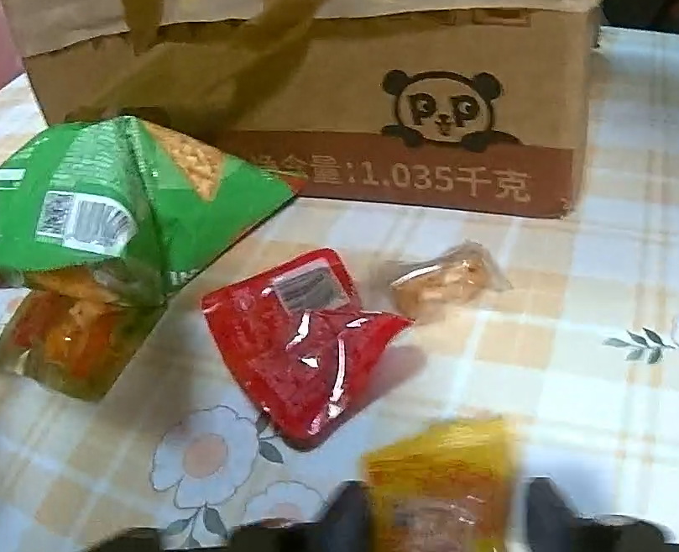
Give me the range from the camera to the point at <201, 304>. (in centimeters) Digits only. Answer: 24.4
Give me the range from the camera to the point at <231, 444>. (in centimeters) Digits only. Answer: 19.7
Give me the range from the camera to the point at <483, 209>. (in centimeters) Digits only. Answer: 25.9
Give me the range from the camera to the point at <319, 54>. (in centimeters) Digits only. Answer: 23.9
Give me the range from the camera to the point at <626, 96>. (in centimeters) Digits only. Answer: 32.7
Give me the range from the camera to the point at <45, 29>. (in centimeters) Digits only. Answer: 28.5
